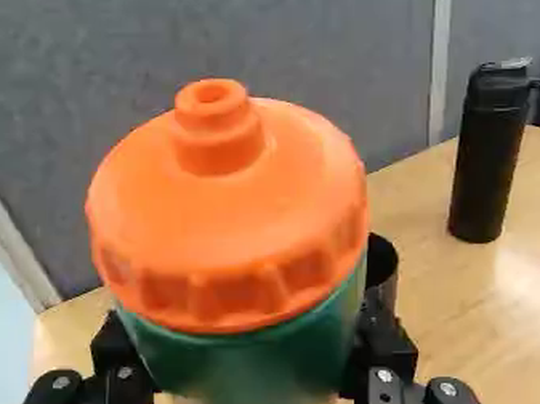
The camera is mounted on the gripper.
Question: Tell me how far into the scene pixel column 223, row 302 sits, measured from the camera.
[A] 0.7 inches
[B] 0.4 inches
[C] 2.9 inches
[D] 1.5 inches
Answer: C

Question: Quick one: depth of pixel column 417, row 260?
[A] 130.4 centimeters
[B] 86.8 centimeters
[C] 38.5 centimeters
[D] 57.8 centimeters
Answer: D

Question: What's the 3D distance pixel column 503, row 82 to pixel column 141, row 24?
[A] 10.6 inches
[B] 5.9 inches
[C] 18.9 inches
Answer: C

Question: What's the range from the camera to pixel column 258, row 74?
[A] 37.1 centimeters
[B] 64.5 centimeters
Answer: B

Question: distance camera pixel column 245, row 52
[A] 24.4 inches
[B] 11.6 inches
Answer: A

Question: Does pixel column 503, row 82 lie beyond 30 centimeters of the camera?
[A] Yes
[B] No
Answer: A

